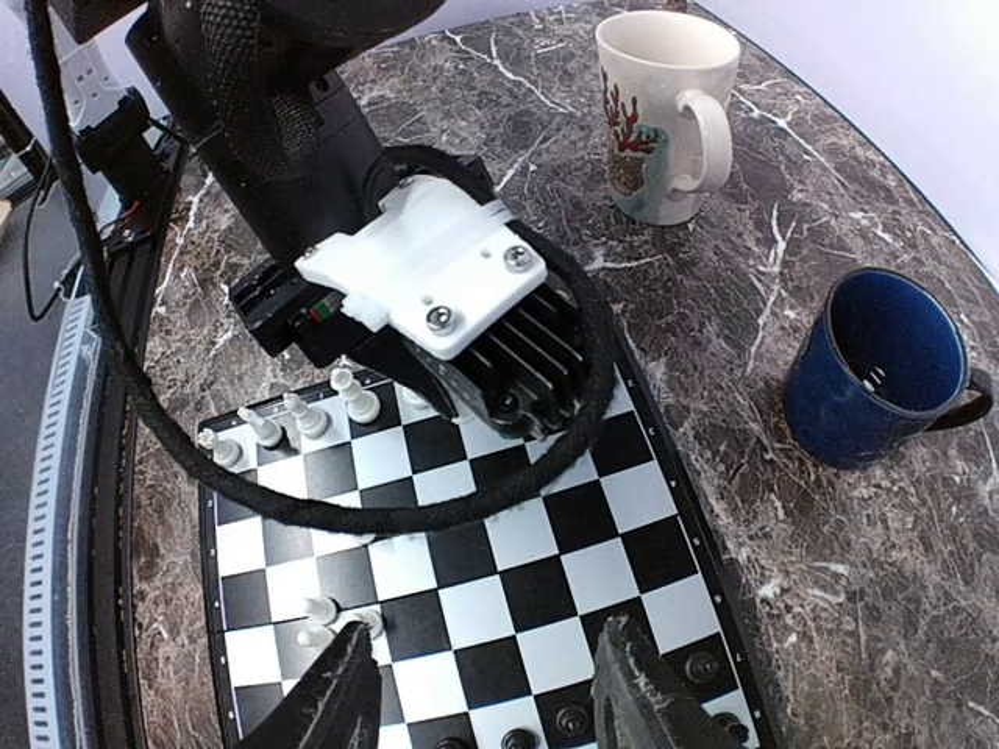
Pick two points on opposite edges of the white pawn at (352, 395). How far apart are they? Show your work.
Real size ≈ 3.5 cm
Endpoints: (331, 374), (374, 417)
Apparent size = √((374 − 331)² + (417 − 374)²) = 61 px
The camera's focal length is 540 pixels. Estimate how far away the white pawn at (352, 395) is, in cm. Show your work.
Distance = focal length × real size / apparent size = 540 × 3.5 / 61 = 31.0 cm
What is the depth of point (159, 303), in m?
0.415
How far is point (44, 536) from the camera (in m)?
0.309
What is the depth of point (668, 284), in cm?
34.7
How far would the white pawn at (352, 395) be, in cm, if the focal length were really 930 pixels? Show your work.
Distance = focal length × real size / apparent size = 930 × 3.5 / 61 = 53.4 cm
